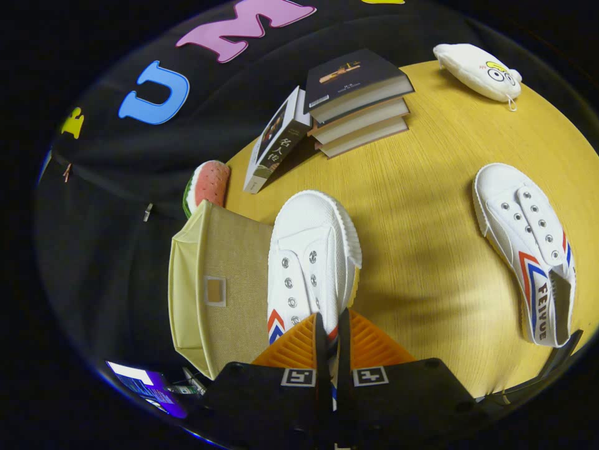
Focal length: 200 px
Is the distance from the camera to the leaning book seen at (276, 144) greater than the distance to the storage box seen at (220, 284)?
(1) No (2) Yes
2
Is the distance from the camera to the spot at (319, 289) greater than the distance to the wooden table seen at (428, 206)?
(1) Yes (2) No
2
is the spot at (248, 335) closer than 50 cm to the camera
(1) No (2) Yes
2
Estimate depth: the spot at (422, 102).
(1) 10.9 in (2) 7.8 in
1
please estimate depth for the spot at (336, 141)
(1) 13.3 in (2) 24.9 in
1
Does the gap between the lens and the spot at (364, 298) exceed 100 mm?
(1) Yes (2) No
1
